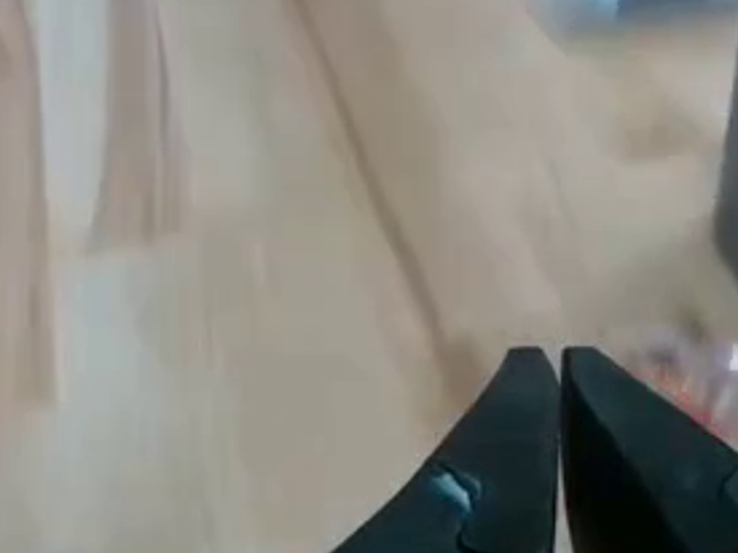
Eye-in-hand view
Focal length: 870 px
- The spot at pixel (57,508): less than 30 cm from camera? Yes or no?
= Yes
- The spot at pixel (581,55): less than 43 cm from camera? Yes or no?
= Yes
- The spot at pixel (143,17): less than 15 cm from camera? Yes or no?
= No
